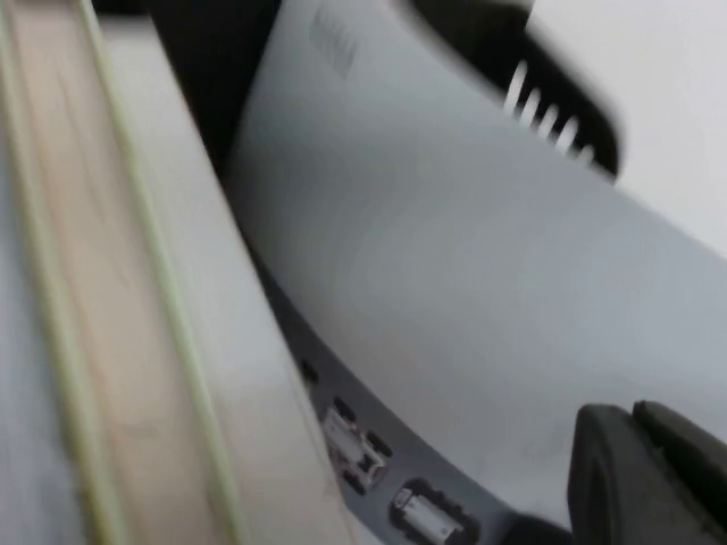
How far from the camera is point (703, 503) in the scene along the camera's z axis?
0.089m

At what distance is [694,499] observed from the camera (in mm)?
85

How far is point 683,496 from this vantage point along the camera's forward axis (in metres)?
0.085

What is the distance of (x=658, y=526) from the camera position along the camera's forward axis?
7.8cm

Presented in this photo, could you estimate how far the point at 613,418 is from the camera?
4.19 inches

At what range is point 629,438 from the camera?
0.099 meters
